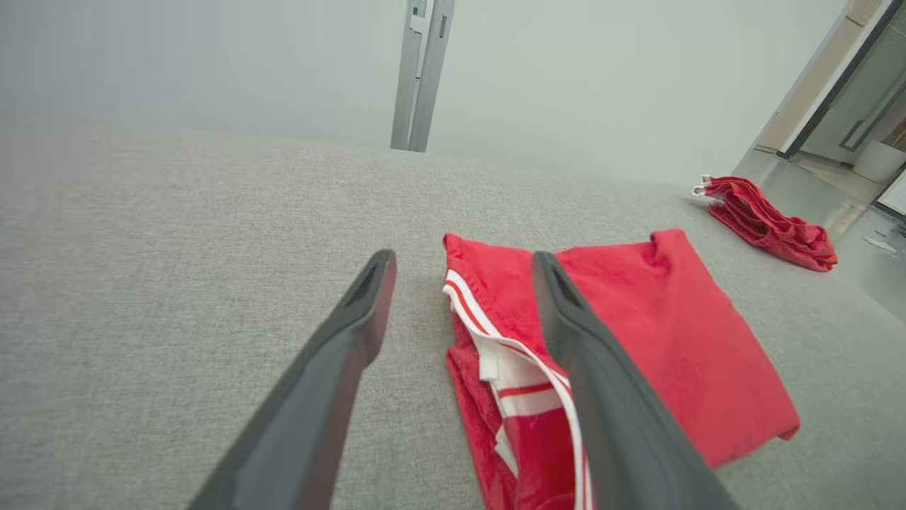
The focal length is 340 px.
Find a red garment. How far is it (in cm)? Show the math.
Pixel: (794, 239)
Edges: (702, 182), (832, 265)
Apparent size = √((832 - 702)² + (265 - 182)²) = 154 px
Real size ≈ 20.0 cm
Depth = focal length · real size / apparent size = 340 · 20.0 / 154 = 44.2 cm
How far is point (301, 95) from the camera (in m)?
0.63
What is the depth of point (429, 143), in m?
0.75
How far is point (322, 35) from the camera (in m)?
0.58
